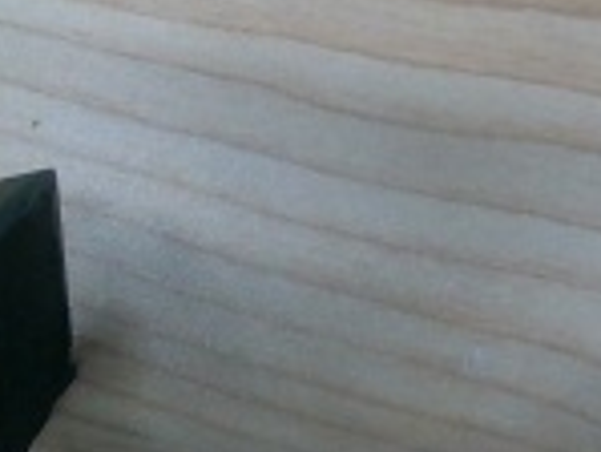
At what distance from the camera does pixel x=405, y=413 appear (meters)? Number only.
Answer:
0.098
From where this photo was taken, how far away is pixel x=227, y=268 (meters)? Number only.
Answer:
0.107
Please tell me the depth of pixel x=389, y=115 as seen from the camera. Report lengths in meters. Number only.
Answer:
0.115
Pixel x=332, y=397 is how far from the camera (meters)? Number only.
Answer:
0.100
